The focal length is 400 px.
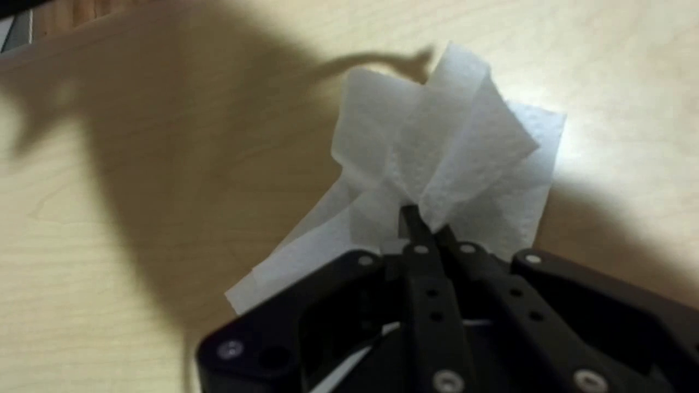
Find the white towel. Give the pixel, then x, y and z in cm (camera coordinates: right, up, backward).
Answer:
(437, 137), at (3.5, 2.5, -16.4)

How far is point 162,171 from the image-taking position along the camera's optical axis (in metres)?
0.232

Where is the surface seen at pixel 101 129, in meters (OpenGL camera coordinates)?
(-0.157, 0.043, -0.252)

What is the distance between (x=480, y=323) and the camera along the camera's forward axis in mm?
98

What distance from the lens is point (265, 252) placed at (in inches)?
8.01

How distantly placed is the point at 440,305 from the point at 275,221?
0.411 feet

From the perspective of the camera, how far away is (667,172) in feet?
0.496

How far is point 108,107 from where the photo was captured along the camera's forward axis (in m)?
0.252

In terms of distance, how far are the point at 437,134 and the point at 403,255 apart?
0.200ft

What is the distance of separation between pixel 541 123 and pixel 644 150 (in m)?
0.038

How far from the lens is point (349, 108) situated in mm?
172

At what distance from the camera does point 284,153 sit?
0.206 metres

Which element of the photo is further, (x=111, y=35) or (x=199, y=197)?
(x=111, y=35)

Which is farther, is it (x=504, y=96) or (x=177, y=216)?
(x=177, y=216)

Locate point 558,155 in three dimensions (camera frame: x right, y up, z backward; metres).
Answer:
(0.085, 0.017, -0.164)

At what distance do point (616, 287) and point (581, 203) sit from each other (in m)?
0.061

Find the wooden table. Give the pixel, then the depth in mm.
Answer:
[82, 246], 247 mm

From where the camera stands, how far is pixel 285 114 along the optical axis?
209 mm

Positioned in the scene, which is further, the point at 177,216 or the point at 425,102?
the point at 177,216
